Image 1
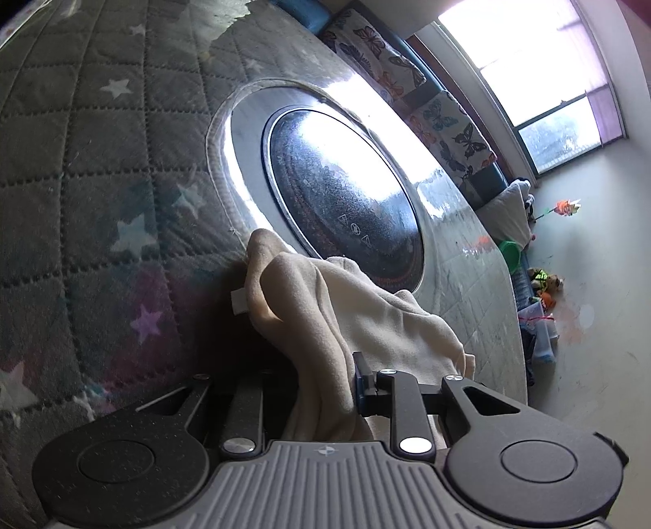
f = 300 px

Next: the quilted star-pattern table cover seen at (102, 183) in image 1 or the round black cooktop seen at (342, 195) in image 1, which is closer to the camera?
quilted star-pattern table cover
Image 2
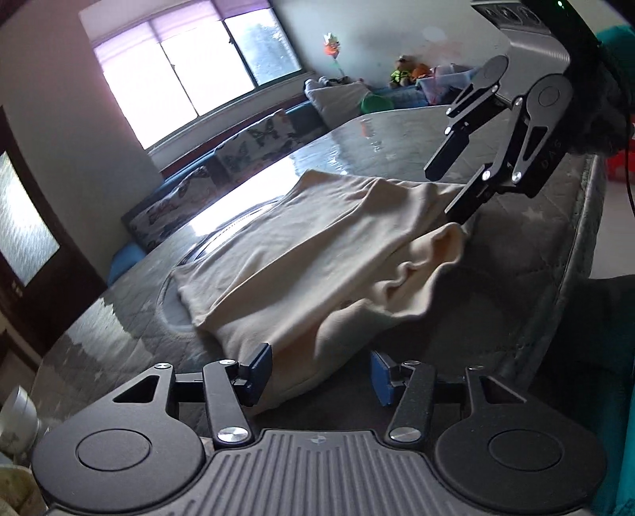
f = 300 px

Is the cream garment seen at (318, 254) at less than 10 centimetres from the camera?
No.
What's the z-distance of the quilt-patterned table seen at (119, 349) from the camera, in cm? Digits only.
30.6
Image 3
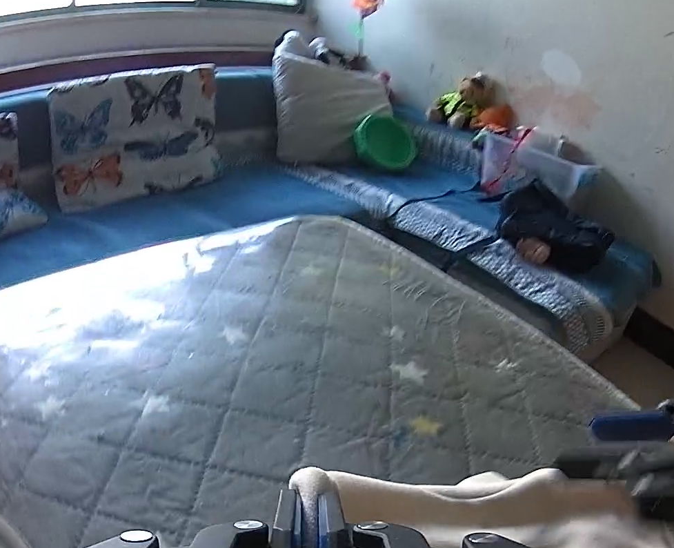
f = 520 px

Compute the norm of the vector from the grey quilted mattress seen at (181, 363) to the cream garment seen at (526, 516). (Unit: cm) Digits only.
26.1
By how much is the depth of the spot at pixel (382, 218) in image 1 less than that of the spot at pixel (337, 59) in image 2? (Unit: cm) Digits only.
209.3
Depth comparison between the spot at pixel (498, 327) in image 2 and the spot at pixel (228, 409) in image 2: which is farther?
spot at pixel (498, 327) in image 2
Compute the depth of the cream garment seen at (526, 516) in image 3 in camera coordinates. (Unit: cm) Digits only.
22.7
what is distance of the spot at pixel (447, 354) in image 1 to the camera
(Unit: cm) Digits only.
20.5
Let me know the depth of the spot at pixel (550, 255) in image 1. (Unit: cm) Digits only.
215.6
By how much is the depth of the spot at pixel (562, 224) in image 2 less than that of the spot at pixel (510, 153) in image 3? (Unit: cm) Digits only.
171.5
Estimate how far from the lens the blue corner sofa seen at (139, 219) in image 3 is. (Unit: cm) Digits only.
142.7
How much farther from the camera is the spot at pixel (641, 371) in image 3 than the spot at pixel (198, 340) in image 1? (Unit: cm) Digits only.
154.7
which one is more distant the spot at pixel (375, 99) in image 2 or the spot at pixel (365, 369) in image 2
spot at pixel (375, 99) in image 2
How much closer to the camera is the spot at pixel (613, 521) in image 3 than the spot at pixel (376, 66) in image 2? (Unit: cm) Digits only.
196.6
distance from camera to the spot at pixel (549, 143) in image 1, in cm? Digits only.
221.6
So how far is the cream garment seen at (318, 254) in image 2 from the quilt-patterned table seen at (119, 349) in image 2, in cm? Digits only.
28.3
